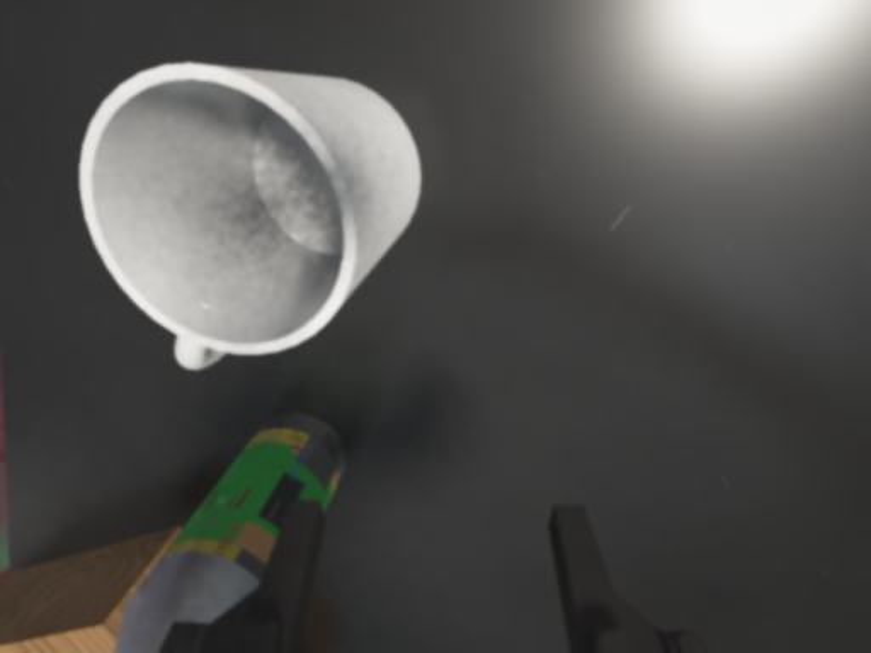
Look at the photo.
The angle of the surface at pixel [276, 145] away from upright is 90°.
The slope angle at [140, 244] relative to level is 90°.
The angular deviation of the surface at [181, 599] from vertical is 24°.
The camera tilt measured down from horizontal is 64°.
